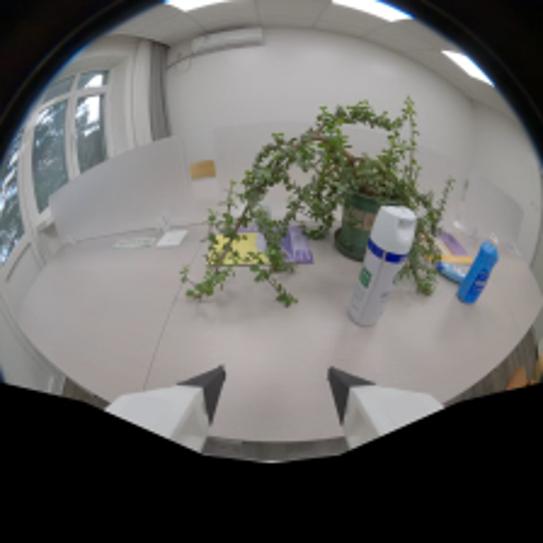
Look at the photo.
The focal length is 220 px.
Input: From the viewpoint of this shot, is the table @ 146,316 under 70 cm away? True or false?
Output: true
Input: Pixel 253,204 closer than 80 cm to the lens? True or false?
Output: true
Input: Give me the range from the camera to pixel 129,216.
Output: 64.6 cm
